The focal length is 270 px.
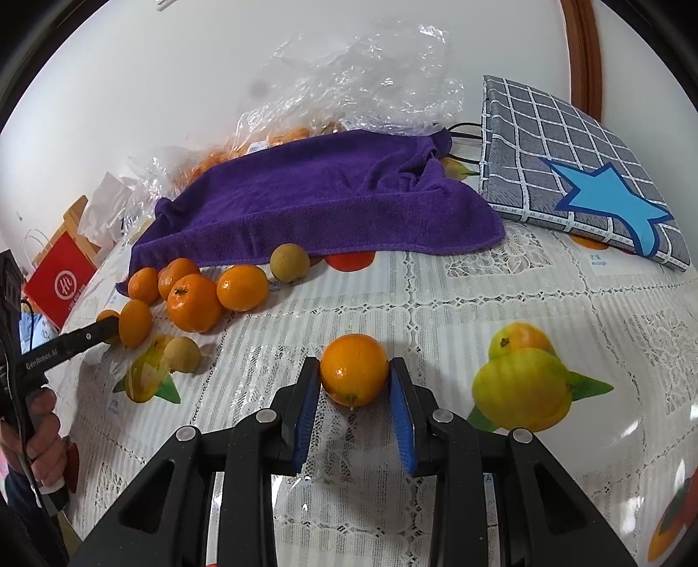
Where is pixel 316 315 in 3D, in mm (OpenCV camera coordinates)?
(-23, 11, 161)

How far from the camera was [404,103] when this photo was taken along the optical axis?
11.34 inches

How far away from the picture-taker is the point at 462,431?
67 mm

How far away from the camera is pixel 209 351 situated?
0.522ft

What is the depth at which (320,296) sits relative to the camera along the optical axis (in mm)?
172

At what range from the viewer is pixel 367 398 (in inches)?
4.15

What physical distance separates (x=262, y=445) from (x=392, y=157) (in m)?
0.295

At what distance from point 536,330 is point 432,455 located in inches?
4.01

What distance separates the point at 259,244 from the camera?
199 millimetres

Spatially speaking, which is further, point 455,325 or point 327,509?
point 455,325

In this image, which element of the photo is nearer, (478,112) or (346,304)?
(346,304)

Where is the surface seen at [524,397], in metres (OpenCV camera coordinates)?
(0.079, 0.047, 0.101)

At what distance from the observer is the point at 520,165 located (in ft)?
0.698

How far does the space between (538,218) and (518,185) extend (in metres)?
0.037

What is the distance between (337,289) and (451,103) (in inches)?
10.95

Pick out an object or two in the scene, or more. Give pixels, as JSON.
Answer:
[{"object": "lace-patterned tablecloth", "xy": [501, 305]}, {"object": "blue star", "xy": [576, 174]}, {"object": "red paper bag", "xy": [61, 279]}]

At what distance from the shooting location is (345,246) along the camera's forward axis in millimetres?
192

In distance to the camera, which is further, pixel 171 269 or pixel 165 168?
pixel 165 168
